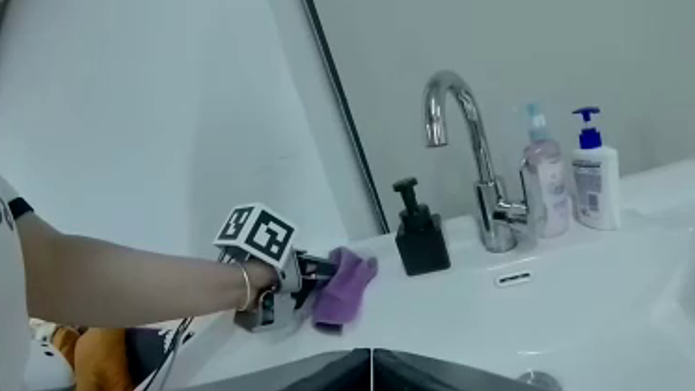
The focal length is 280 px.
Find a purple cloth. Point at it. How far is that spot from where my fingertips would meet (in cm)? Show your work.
Where the fingertips would meet: pixel (357, 347), depth ≈ 10.7 cm
Purple cloth: pixel (338, 302), depth ≈ 40.4 cm
Ahead = object depth - fingertip depth = 40.4 - 10.7 = 29.7 cm
Right of the fingertips ≈ -4.7 cm
Down from the fingertips ≈ 7.7 cm
Distance = sqrt(ahead^2 + right^2 + down^2) = sqrt(29.7^2 + (-4.7)^2 + 7.7^2) = 31.0 cm
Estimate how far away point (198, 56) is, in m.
0.489
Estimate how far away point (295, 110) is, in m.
0.479
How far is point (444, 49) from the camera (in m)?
0.546
